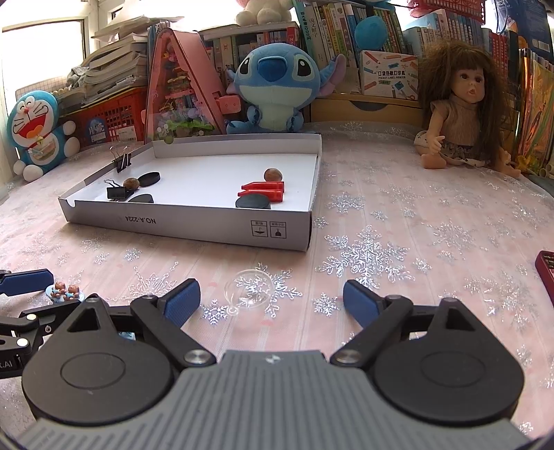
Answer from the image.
**What distance separates the spot at pixel (66, 135) from the camera?**
52.7 cm

**What is the depth value of the spot at pixel (254, 223)?**
19.3 cm

**depth from camera for the long-haired doll at (460, 115)**
33.1 cm

**At what distance from the camera does the spot at pixel (85, 220) appear?**
24.0 cm

